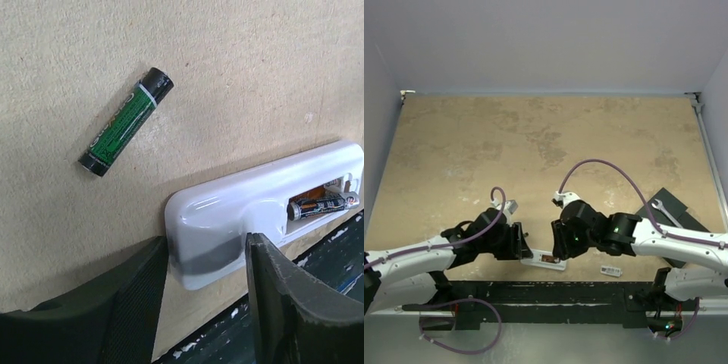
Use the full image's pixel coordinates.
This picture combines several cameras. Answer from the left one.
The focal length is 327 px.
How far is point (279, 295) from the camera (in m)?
0.080
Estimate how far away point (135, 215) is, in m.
0.137
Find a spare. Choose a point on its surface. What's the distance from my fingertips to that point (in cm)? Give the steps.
Where the fingertips would meet: pixel (210, 238), depth ≈ 14.8 cm
Spare: pixel (126, 121), depth ≈ 11.2 cm
Ahead = object depth - fingertip depth = 11.2 - 14.8 = -3.6 cm
Right of the fingertips ≈ -2.7 cm
Down from the fingertips ≈ -4.6 cm
Total distance = √(ahead² + right² + down²) = √((-3.6)² + (-2.7)² + (-4.6)²) = 6.4 cm
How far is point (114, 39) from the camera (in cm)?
10.9
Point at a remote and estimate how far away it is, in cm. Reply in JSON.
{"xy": [258, 190], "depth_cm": 15.3}
